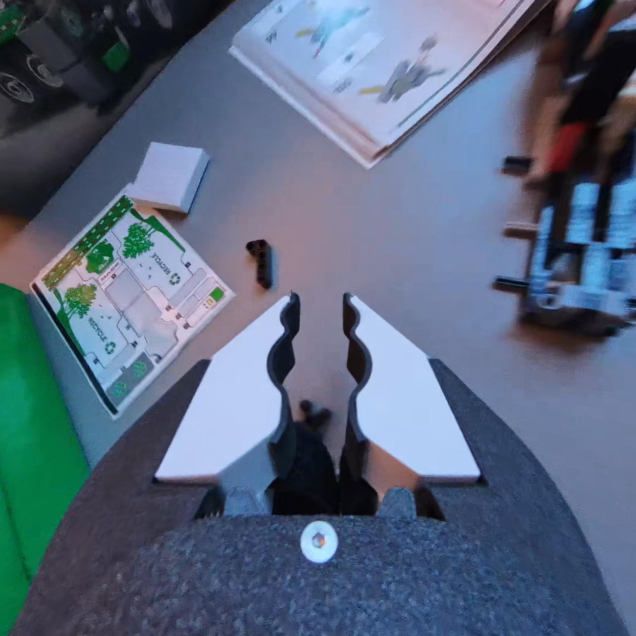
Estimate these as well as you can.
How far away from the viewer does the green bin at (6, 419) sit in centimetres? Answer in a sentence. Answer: The green bin at (6, 419) has a depth from the camera of 17.3 centimeters.
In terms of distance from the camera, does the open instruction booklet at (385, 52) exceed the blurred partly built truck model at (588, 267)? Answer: yes
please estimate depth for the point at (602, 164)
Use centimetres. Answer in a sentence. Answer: The distance between the camera and the point at (602, 164) comes out to 15.1 centimeters.
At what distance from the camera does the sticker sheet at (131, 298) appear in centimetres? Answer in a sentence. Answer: From the lens, the sticker sheet at (131, 298) is about 22.5 centimeters away.
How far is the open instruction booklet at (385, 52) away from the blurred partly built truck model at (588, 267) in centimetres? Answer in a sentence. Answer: The distance of the open instruction booklet at (385, 52) from the blurred partly built truck model at (588, 267) is about 19.8 centimeters.
